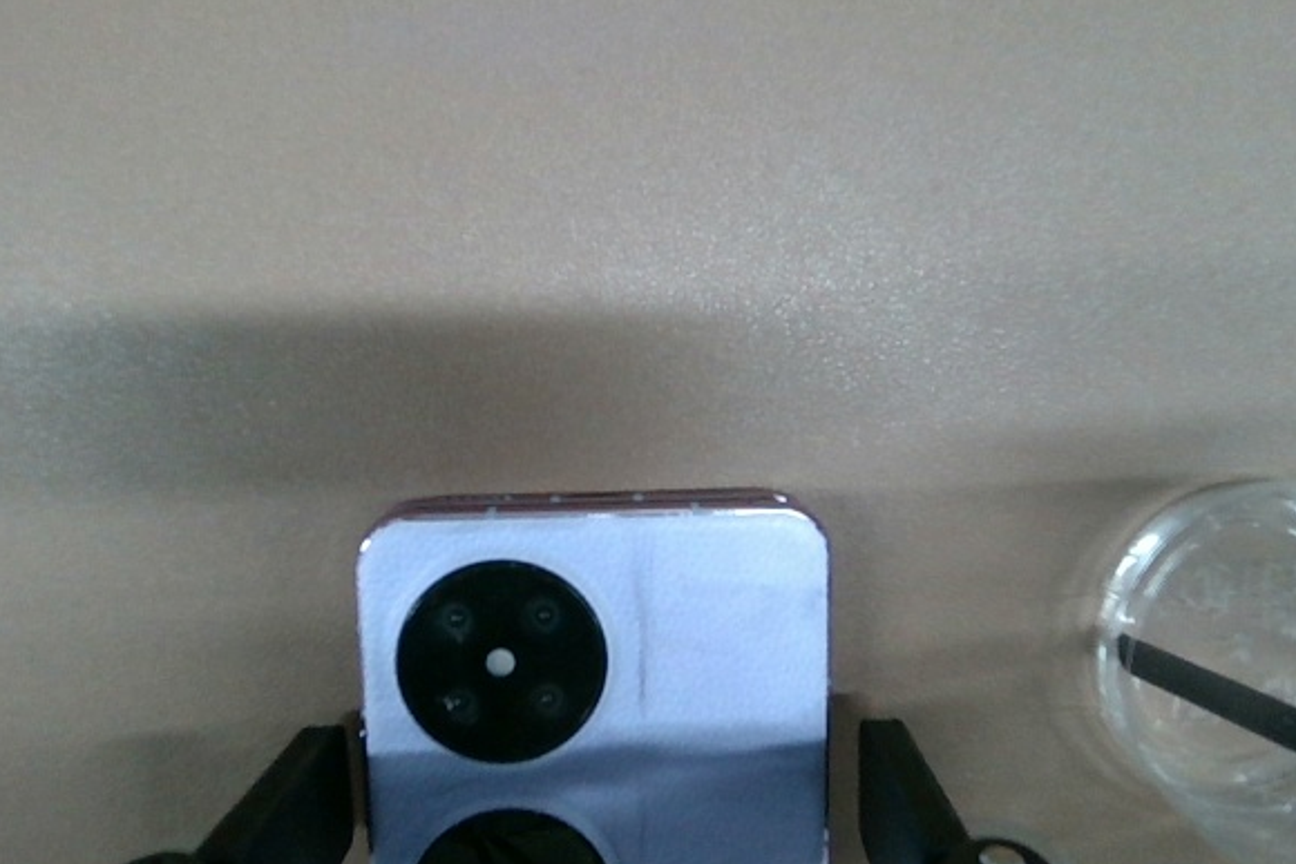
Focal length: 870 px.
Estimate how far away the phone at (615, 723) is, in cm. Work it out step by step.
Physical size ≈ 7.2 cm
Endpoints: (365, 723), (825, 723)
Apparent size = 825 - 365 = 460 px
Distance from the camera = focal length × physical size / apparent size = 870 × 7.2 / 460 = 13.6 cm
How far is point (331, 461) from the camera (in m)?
0.143
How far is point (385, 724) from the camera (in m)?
0.134
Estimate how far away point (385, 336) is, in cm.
14.1
